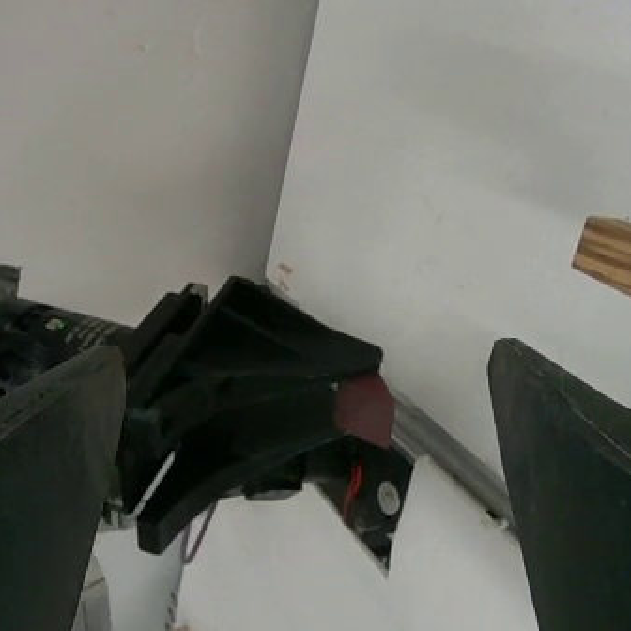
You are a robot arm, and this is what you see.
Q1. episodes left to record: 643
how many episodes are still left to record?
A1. 643 episodes

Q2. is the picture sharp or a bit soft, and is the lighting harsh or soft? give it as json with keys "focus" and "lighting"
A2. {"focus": "a bit soft", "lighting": "soft"}

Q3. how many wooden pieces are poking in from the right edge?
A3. there's just one wooden piece at the right edge.

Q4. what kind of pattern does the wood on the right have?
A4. light and dark brown stripes

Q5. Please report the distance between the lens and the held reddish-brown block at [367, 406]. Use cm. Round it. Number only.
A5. 33

